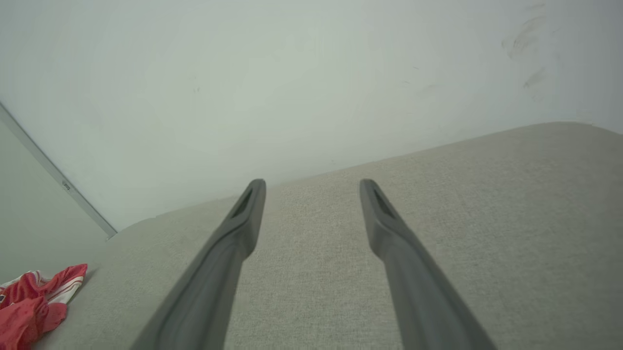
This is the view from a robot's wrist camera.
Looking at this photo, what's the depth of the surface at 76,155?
Looks like 79.1 cm.
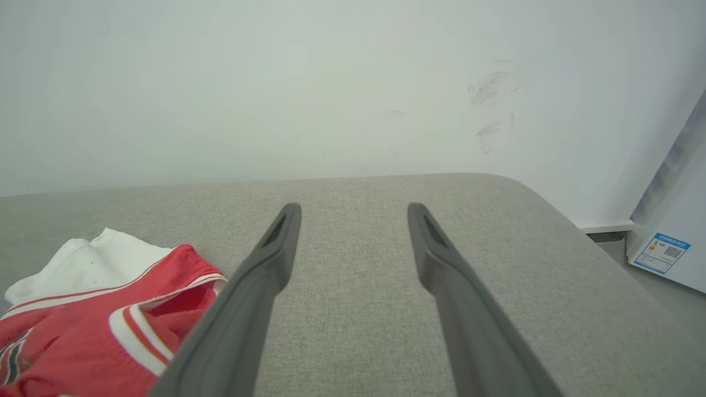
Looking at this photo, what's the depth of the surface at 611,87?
Looks like 56.5 cm.
